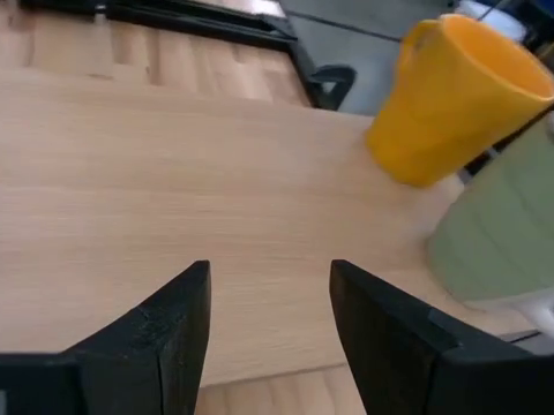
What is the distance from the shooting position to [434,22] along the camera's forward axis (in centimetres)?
25.9

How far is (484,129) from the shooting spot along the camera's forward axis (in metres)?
0.256

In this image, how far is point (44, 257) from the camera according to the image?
0.157 meters

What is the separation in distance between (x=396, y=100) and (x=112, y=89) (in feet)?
0.662

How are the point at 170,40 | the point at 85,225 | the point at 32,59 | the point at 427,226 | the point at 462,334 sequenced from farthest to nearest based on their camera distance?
the point at 170,40, the point at 32,59, the point at 427,226, the point at 85,225, the point at 462,334

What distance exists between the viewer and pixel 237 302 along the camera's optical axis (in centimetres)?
18.7

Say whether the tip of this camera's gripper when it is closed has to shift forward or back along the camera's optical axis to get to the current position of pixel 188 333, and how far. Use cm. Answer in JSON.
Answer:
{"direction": "back", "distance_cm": 3.7}

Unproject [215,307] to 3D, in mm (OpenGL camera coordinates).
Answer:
(-31, -49, -180)

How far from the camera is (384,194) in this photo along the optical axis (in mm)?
293

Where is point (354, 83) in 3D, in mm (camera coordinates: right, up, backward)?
(130, 211, -648)

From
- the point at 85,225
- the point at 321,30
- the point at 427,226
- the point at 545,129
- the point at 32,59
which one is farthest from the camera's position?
the point at 321,30

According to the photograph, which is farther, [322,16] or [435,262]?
[322,16]

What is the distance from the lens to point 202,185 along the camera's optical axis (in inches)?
8.74

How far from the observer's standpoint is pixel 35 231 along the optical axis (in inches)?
6.38

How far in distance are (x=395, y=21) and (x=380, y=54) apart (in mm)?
852

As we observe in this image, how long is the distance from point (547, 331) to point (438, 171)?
0.124 meters

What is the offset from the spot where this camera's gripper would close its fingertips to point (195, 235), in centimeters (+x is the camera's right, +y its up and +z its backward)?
(-4.4, 0.4, -8.9)

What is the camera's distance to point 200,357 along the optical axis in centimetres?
8.5

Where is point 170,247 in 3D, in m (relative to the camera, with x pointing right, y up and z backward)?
(-0.056, -0.021, -0.188)

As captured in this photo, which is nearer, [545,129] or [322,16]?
[545,129]

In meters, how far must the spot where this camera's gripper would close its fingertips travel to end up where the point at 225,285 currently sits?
0.086

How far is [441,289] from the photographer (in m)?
0.257

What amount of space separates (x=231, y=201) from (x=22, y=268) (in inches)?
4.51

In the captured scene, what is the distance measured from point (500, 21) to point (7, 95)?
2.897 meters

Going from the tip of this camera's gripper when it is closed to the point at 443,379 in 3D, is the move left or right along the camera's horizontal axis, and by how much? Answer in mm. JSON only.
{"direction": "right", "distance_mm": 27}

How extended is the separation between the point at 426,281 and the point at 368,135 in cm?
12.8

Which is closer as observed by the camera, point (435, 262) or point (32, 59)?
point (435, 262)
